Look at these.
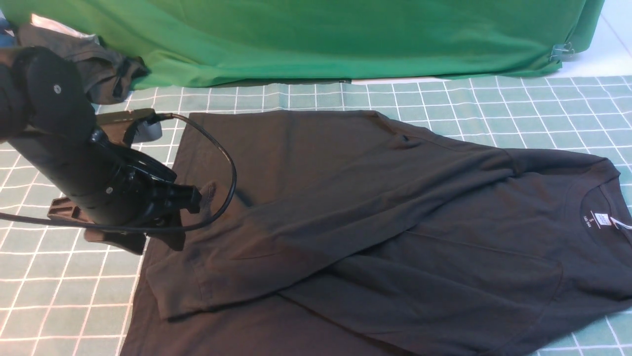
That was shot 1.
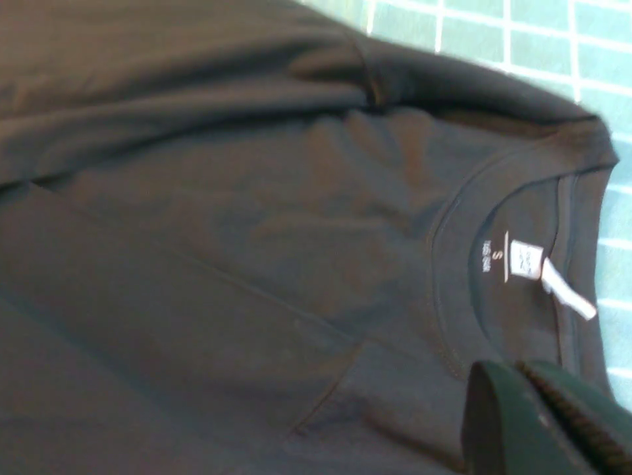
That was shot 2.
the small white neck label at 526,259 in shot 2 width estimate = 2.0cm
